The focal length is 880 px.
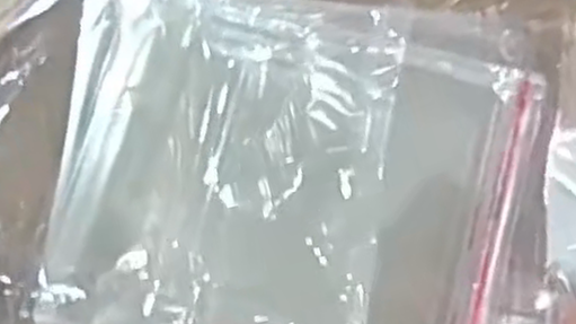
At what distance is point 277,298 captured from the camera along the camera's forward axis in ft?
1.586

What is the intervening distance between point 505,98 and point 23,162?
27.6 centimetres

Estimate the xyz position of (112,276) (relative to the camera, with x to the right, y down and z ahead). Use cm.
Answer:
(-9.5, 6.2, 48.8)

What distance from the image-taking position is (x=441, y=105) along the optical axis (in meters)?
0.503

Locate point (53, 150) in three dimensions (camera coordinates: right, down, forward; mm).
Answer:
(-132, -6, 513)

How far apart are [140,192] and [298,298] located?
0.106m

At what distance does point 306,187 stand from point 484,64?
0.126m

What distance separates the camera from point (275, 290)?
0.485 m

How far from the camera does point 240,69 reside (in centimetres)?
51.5

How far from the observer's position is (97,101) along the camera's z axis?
1.698 feet

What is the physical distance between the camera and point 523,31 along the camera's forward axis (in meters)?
0.508

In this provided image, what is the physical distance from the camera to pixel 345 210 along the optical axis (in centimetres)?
49.4

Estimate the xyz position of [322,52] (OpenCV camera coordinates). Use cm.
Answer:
(2.1, -6.4, 51.3)

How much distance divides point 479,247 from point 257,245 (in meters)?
0.123

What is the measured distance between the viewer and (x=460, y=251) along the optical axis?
1.583ft

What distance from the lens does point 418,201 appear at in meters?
0.492

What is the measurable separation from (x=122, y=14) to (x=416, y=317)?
0.244 metres

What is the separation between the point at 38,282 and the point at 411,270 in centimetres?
20.3
